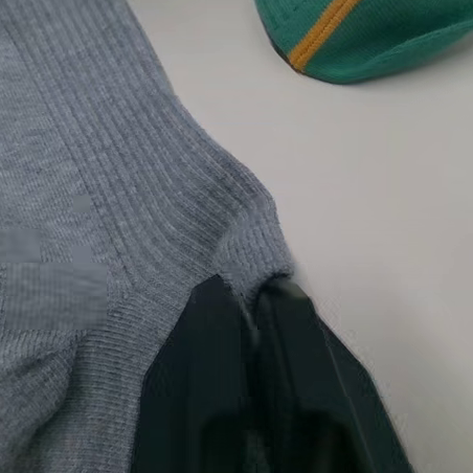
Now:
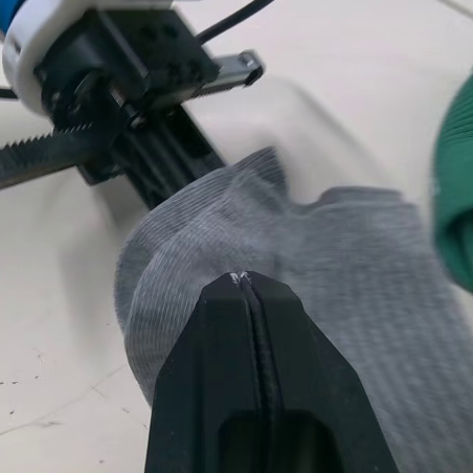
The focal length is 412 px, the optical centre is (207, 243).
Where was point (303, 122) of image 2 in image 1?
out of view
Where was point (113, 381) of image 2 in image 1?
out of view
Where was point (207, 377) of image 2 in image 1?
on the gripper
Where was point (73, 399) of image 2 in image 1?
out of view
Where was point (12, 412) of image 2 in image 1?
out of view
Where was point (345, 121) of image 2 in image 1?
out of view
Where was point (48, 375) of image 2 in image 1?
out of view
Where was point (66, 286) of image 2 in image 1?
out of view
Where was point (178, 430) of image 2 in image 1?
on the gripper
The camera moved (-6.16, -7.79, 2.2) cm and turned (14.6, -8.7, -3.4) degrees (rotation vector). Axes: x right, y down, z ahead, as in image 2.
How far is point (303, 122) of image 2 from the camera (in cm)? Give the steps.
Match in image 1: out of view, so can't triangulate
Estimated depth ≈ 21.7 cm
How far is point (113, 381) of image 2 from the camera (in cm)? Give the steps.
Match in image 1: out of view, so can't triangulate
Estimated depth ≈ 13.6 cm
